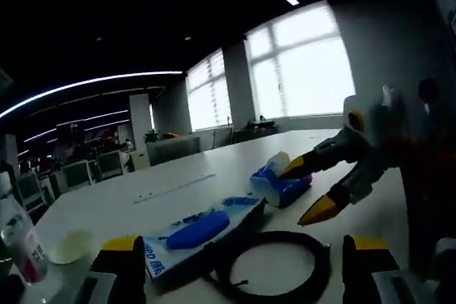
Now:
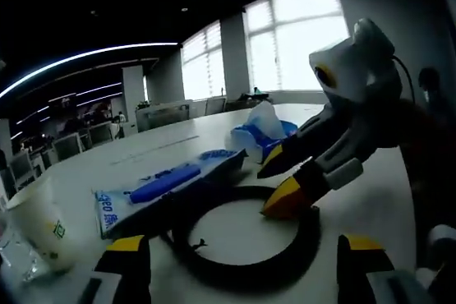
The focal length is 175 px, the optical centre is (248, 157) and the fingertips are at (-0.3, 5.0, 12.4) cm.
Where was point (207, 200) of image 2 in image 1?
[240, 246]
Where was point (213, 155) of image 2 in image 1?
[236, 202]
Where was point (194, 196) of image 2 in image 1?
[230, 244]
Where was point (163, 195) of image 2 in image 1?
[204, 244]
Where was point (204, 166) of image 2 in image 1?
[232, 214]
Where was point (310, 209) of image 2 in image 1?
[323, 248]
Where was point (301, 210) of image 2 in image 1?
[318, 250]
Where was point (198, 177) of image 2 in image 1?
[231, 228]
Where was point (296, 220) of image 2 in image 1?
[313, 257]
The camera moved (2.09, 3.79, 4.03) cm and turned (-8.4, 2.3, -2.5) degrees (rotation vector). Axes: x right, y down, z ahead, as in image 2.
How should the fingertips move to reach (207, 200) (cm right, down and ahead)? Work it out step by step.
Match in image 1: (240, 246)
Lens distortion: small
With the camera's turn undone = (240, 246) rotated by (8.4, -2.3, 2.5) degrees = (231, 215)
Parallax in x = 231 - 207 = 24 px
Pixels from centre = 231 - 248 = -17 px
Depth = (focal length * move right - pixels from centre * move ahead) / parallax = (175 * 2.09 - (-17) * 4.03) / 24 = (365.75 - (-68.51)) / 24 = 434.26 / 24 = 18.1 cm
Right of the camera ≈ -4.4 cm
Down from the camera ≈ 4.7 cm
Offset = (right, down, depth) - fingertips = (-4.4, 4.7, 18.1) - (-0.3, 5.0, 12.4) = (-4.1, -0.3, 5.7) cm
Would the fingertips close on that exact spot? no
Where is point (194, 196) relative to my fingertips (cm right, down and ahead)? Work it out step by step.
Match in image 1: (230, 244)
Lens distortion: small
With the camera's turn undone = (230, 244) rotated by (8.4, -2.3, 2.5) degrees = (221, 213)
Parallax in x = 221 - 194 = 27 px
Pixels from centre = 221 - 248 = -27 px
Depth = (focal length * move right - pixels from centre * move ahead) / parallax = (175 * 2.09 - (-27) * 4.03) / 27 = (365.75 - (-108.81)) / 27 = 474.56 / 27 = 17.6 cm
Right of the camera ≈ -5.8 cm
Down from the camera ≈ 4.2 cm
Offset = (right, down, depth) - fingertips = (-5.8, 4.2, 17.6) - (-0.3, 5.0, 12.4) = (-5.5, -0.8, 5.2) cm
Would the fingertips close on that exact spot? no
